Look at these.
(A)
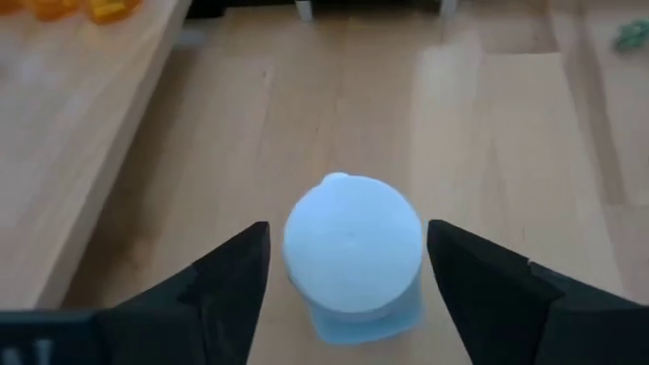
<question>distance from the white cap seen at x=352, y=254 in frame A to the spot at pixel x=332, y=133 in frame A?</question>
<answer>13.2 cm</answer>
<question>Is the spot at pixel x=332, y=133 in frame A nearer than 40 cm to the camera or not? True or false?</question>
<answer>true</answer>
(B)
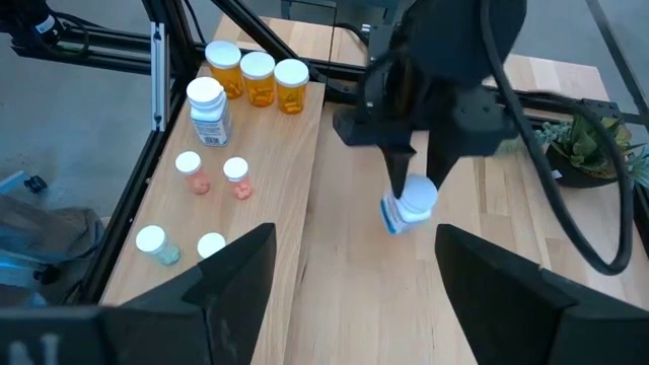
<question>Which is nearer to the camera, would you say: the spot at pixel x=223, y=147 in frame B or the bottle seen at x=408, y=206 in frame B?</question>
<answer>the bottle seen at x=408, y=206 in frame B</answer>
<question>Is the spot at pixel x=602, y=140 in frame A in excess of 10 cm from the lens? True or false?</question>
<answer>true</answer>
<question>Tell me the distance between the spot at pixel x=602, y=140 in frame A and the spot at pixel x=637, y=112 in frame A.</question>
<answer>2.9 cm</answer>
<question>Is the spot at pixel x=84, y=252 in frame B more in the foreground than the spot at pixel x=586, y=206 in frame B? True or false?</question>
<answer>false</answer>
